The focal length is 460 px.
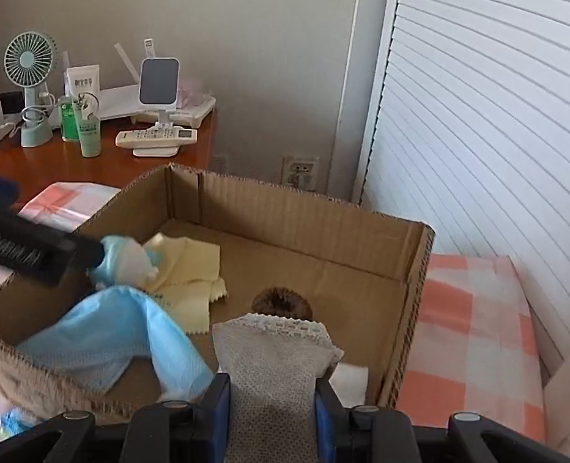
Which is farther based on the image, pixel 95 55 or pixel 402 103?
pixel 95 55

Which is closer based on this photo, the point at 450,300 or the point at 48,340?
the point at 48,340

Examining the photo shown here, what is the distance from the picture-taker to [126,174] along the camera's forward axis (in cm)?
66.3

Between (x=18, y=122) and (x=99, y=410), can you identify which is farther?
(x=18, y=122)

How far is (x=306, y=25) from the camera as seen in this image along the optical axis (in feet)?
2.875

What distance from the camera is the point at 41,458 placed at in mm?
77

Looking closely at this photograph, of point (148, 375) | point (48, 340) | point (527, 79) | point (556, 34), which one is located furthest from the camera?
point (527, 79)

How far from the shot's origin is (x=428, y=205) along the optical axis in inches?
27.06

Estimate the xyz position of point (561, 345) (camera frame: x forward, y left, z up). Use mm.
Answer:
(360, -259, -100)

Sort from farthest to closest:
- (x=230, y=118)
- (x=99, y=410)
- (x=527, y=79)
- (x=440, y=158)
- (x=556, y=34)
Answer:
(x=230, y=118) → (x=440, y=158) → (x=527, y=79) → (x=556, y=34) → (x=99, y=410)

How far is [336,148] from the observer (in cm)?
103.2

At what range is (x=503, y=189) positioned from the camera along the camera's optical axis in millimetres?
477

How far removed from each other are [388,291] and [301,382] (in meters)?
0.254

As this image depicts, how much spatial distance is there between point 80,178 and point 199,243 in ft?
1.169

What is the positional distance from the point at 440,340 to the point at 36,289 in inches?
12.32

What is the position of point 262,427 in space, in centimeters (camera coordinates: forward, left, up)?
(13.2, 0.7, -6.1)

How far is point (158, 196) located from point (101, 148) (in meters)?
0.362

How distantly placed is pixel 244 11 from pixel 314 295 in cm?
70.0

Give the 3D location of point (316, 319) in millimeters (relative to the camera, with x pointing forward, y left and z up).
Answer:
(349, -25, -68)

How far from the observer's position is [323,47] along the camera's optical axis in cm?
90.5

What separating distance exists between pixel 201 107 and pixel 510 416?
72.9cm

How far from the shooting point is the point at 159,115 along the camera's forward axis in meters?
0.759

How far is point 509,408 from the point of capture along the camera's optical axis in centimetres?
29.7
